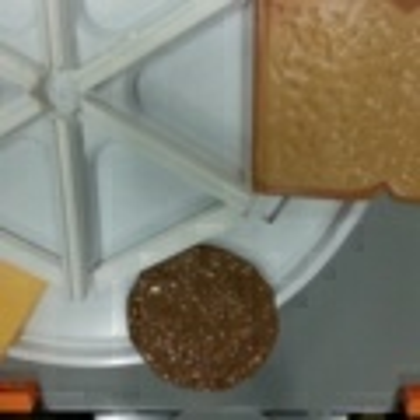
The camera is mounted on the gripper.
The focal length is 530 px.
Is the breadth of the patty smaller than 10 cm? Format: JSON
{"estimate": true}

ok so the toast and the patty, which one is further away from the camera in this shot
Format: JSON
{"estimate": "patty"}

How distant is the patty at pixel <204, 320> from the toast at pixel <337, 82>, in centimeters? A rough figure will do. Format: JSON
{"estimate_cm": 12}

